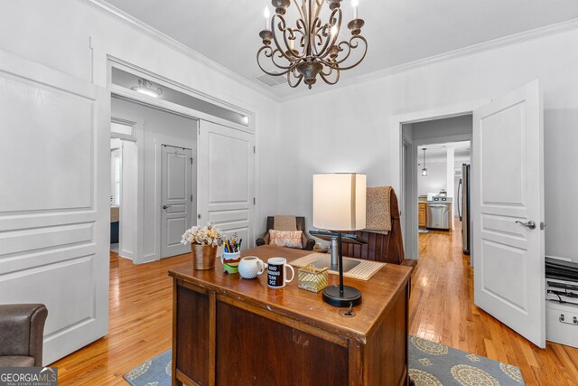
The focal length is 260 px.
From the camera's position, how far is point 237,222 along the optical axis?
352 cm

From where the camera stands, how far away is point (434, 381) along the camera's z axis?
5.53ft

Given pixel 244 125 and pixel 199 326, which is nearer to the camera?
pixel 199 326

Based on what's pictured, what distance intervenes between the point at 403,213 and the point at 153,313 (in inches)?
126

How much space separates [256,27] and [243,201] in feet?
6.71

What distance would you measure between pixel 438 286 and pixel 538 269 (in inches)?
58.2

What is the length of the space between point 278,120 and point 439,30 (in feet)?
7.82

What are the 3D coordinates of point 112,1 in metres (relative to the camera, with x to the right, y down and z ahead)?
(-1.39, -1.51, 2.07)

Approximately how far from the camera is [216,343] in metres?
1.29

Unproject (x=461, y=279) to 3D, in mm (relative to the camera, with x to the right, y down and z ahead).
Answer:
(2356, 1187, 3600)

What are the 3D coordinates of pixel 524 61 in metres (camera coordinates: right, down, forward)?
(2.24, -1.25, 2.50)

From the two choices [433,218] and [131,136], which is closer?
[131,136]

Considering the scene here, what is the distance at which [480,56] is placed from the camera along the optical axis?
8.84 feet

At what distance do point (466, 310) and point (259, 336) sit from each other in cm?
252

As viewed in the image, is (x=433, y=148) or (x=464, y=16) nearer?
(x=464, y=16)

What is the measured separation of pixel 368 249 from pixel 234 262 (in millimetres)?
1408

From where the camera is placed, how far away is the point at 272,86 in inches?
146

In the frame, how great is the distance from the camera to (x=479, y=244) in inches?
105

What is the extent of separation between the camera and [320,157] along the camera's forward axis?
3750mm

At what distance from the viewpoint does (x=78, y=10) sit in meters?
1.99

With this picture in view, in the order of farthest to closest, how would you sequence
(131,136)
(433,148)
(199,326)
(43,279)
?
(433,148) → (131,136) → (43,279) → (199,326)

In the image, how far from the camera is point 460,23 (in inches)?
91.9

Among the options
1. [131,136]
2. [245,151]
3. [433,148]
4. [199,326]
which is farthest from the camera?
[433,148]
